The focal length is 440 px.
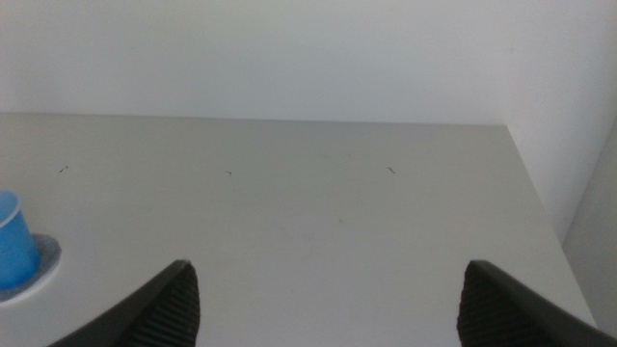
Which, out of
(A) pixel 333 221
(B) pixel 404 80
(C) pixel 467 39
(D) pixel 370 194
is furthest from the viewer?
(B) pixel 404 80

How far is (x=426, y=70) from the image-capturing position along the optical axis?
0.610m

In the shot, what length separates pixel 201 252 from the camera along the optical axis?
1.534ft

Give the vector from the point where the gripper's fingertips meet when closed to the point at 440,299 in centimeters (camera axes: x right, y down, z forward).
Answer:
(11.6, 8.7, 29.0)

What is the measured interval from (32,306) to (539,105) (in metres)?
0.665

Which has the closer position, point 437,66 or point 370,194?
point 370,194

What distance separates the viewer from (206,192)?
0.552 m

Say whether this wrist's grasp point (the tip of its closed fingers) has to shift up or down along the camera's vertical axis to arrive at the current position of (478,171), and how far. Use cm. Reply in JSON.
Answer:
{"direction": "up", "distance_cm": 3.3}

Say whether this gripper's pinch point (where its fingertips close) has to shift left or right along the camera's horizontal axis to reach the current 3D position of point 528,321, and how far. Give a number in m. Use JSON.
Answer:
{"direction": "right", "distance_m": 0.036}

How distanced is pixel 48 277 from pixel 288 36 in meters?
0.405

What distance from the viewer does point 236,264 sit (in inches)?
17.78

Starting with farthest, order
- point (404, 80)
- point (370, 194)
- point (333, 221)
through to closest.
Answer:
point (404, 80), point (370, 194), point (333, 221)

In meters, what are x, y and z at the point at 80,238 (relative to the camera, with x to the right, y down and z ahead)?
(-0.253, 0.073, 0.487)

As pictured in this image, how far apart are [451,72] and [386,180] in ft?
0.609

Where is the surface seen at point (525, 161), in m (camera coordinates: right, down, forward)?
(0.337, -0.017, 0.681)

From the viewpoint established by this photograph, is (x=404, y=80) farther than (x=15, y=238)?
Yes

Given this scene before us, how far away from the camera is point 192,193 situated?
551mm

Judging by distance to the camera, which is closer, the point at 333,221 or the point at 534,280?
the point at 534,280

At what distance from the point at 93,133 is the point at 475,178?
1.829 ft

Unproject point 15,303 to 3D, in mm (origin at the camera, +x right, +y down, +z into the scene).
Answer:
(-277, 124, 413)

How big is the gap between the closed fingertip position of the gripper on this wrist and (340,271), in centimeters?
32.9

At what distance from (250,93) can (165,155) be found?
153mm

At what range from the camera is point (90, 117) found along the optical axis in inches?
27.95

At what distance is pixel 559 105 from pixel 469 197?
0.737 feet

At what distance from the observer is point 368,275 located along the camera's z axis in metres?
0.434

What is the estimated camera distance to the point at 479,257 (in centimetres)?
44.9

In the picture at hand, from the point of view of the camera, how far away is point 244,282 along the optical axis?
0.431 metres
